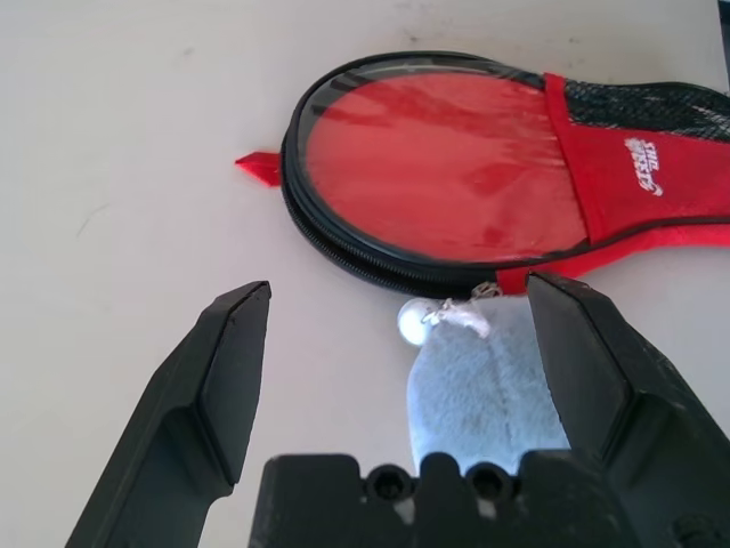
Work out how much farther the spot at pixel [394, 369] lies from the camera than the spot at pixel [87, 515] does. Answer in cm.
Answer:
Approximately 14.0 cm
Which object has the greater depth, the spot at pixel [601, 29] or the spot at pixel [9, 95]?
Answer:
The spot at pixel [601, 29]
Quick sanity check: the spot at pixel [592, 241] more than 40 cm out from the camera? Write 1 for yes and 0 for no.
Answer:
0
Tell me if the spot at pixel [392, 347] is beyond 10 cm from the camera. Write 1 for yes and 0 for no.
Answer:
1
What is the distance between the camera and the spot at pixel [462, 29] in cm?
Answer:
Approximately 34.8 cm
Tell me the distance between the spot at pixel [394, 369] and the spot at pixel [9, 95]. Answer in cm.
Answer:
Approximately 27.9 cm
